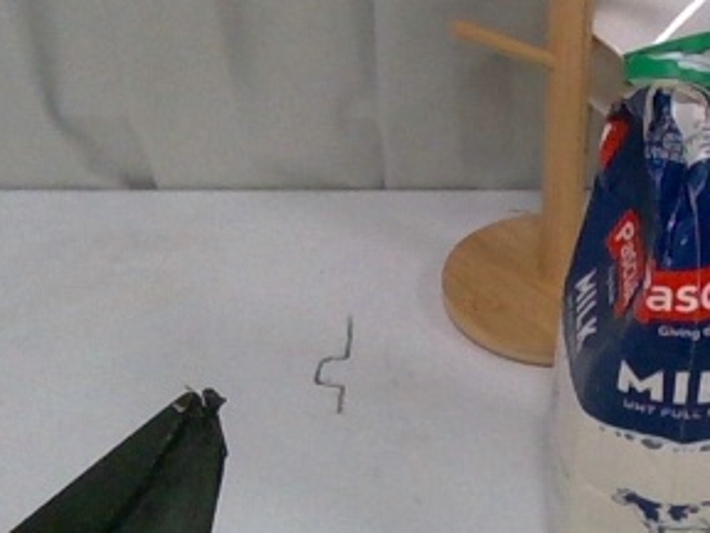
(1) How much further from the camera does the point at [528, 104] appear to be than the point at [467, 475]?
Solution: The distance from the camera to the point at [528, 104] exceeds that to the point at [467, 475] by 0.133 m.
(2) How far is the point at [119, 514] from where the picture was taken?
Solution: Along the camera's viewing axis, the point at [119, 514] is 0.085 m out.
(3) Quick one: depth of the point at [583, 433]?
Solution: The distance between the lens and the point at [583, 433] is 0.312 m.
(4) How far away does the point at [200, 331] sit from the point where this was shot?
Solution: The camera is separated from the point at [200, 331] by 0.537 m.
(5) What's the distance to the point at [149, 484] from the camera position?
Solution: From the look of it, the point at [149, 484] is 0.088 m from the camera.
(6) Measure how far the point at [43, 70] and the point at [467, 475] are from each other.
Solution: A straight line from the point at [43, 70] to the point at [467, 475] would be 0.346 m long.
